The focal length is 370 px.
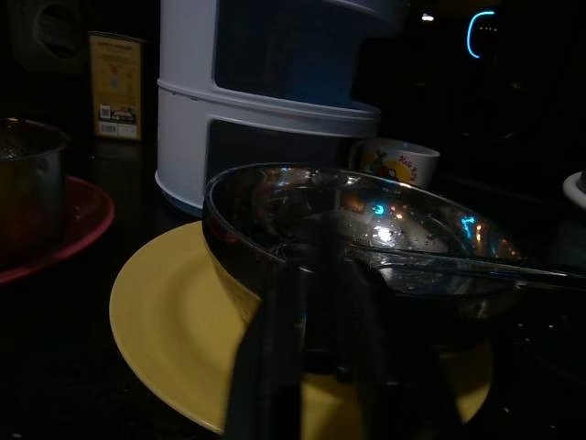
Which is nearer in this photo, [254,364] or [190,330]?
[254,364]

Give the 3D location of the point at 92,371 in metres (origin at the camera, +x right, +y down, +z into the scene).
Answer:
(-0.085, 0.067, 0.155)

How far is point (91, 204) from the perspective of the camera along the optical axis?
11.62 inches

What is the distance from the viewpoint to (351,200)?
25.4 centimetres

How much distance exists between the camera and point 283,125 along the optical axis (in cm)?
29.4

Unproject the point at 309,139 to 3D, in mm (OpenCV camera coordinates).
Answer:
(14, -67, 336)

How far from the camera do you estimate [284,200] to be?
239 millimetres

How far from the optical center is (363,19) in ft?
1.062

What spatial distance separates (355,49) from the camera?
0.462 meters

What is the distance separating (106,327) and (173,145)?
7.31 inches

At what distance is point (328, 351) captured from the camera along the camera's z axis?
81mm

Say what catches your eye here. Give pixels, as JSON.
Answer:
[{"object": "bowl wall", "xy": [302, 230]}]

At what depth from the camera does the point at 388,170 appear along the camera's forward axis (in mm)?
386

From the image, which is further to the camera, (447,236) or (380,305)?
(447,236)

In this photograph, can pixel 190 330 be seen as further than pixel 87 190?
No

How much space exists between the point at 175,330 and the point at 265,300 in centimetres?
11.3

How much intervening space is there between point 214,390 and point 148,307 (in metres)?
0.065

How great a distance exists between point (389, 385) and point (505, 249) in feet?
0.542
